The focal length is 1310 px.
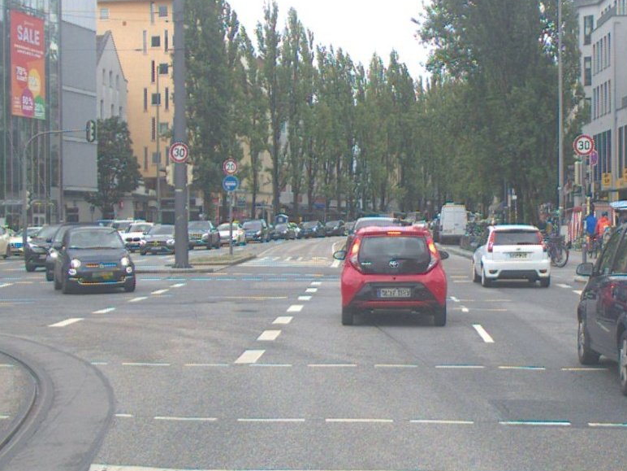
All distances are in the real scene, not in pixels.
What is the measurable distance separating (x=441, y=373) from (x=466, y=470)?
17.4 ft

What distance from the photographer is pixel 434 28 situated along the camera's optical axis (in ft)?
260

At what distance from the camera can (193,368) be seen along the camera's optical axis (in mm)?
14222

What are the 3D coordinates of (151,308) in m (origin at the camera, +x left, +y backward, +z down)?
(3.02, -24.78, 1.30)

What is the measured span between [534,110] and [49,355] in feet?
214

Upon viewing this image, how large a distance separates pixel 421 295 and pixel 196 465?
36.5 feet

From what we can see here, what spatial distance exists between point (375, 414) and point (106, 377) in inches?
144

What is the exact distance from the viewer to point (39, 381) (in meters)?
13.4

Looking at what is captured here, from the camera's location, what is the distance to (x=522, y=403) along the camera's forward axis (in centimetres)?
1138

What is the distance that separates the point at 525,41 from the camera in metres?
77.4

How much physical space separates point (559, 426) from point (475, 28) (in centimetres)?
7087

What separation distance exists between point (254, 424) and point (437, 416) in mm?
1492

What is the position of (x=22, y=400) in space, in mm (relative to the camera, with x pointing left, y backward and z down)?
(2553, -11717, 1380)

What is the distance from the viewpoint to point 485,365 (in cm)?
1440

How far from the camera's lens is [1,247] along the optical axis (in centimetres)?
6163

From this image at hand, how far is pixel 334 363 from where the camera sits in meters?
14.5

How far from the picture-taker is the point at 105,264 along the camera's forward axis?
99.3ft

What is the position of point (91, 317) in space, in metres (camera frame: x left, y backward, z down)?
(3.75, -22.50, 1.32)
